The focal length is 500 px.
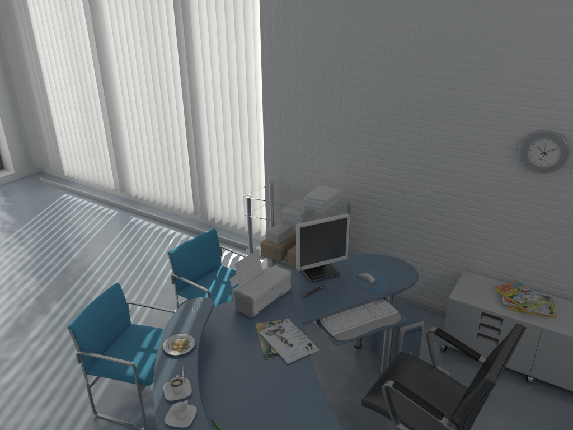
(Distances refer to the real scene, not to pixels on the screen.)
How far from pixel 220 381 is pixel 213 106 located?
309 centimetres

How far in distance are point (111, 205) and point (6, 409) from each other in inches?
127

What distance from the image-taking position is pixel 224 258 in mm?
4986

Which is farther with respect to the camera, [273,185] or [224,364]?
[273,185]

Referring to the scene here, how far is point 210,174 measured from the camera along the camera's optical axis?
5.22 meters

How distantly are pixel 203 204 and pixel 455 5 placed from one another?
3.21 m

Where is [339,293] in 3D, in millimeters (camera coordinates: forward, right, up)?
(3115, 335, -494)

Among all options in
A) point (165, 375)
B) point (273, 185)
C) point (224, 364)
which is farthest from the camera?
point (273, 185)

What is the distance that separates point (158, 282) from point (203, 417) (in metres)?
2.67

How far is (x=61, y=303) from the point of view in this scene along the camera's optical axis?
4319mm

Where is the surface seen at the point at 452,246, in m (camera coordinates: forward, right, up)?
(3.89, 1.30, -0.25)

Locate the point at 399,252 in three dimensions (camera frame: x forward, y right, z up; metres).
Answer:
(4.17, 0.95, -0.32)

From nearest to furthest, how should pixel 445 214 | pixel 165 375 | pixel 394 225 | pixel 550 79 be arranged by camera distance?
1. pixel 165 375
2. pixel 550 79
3. pixel 445 214
4. pixel 394 225

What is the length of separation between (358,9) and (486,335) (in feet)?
8.20

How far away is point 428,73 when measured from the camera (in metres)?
3.49

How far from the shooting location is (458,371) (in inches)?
140

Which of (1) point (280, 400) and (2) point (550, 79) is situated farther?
(2) point (550, 79)

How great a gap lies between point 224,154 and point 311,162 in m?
1.11

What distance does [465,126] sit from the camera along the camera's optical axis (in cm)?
349

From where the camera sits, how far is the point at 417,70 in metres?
3.52

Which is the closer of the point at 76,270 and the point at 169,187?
the point at 76,270

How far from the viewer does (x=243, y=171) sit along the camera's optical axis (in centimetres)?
485

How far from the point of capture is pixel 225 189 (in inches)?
204
